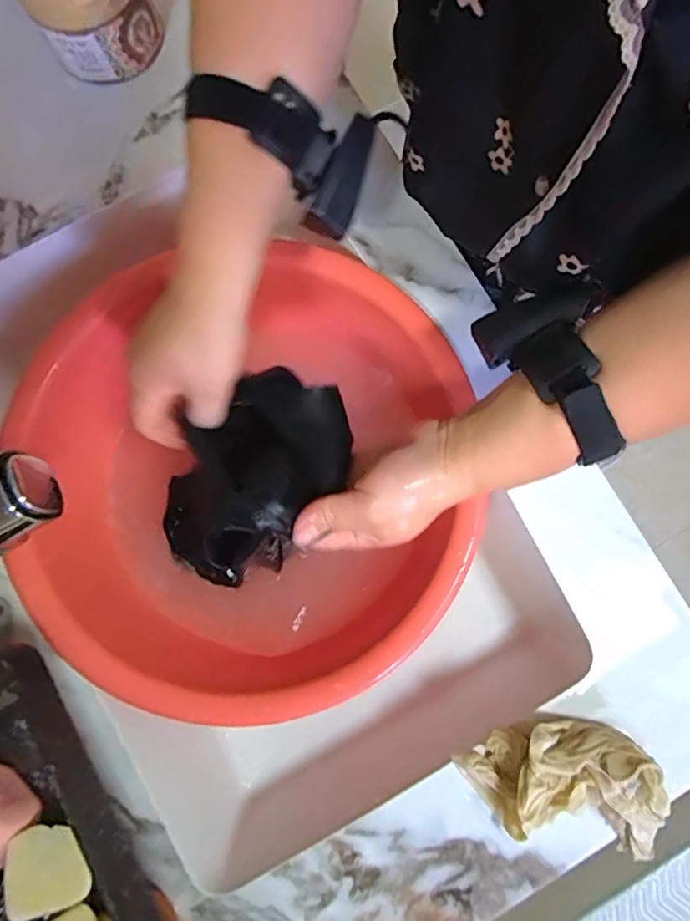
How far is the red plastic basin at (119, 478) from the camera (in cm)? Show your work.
Edges: (6, 555), (474, 555)
True size: about 38.2 cm
Apparent size = 474 - 6 = 468 px
Focal length: about 550 px
Depth = focal length * true size / apparent size = 550 * 38.2 / 468 = 44.9 cm
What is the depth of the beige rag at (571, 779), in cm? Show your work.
Edges: (455, 763), (669, 800)
True size: about 13.9 cm
Apparent size = sqrt((669 - 455)^2 + (800 - 763)^2) = 217 px
Depth = focal length * true size / apparent size = 550 * 13.9 / 217 = 35.2 cm
